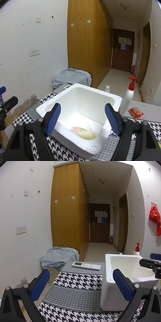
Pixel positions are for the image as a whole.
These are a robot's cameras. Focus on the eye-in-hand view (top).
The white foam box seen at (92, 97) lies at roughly 25 cm from the camera.
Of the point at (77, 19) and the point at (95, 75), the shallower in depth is the point at (77, 19).
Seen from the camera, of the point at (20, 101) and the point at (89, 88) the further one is the point at (20, 101).
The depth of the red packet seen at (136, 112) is 28 cm.
